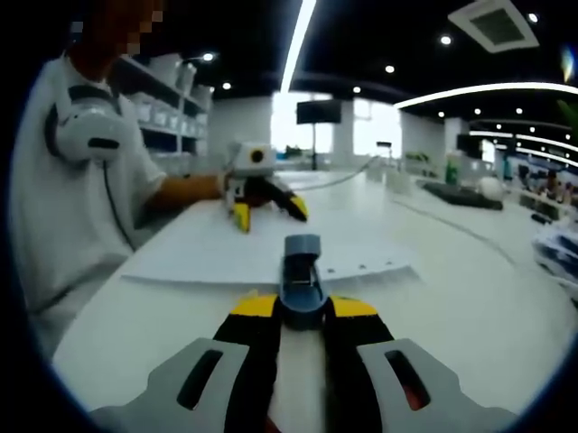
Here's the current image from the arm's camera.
Q1. Judging from the image, how far is the punch at (302, 271) from the spot at (279, 94)?
A1. 4.93 metres

Q2. How far does the camera sit from the spot at (421, 165)?
A2. 3.38 metres

Q3. Estimate the real-world distance between the paper at (262, 253) and the spot at (185, 65).
A3. 3.08 metres

Q4. Please report the distance between the lens and the spot at (206, 115).
A4. 3.06 metres

Q5. ok so the spot at (306, 180) and the paper at (262, 253), which one is further away from the camera in this shot
A5. the spot at (306, 180)

